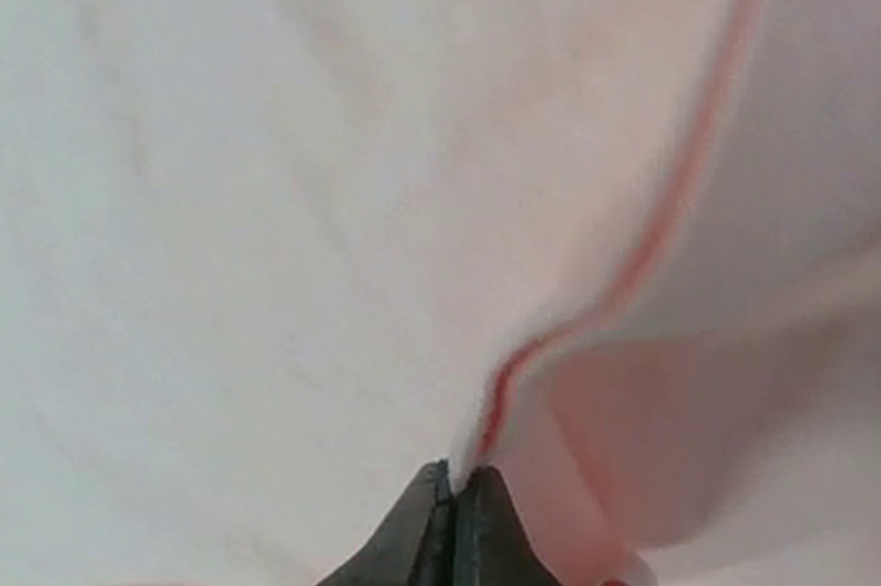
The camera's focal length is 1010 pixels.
[request] How much space is there between your fingertips and the cloth located at (769, 147) in cm?
[reply] 6.9
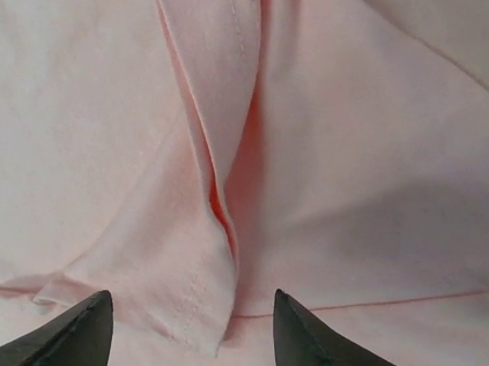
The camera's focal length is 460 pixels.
[request] How much space is there between your fingertips and the pink cloth located at (109, 132) in cm?
[reply] 9.1
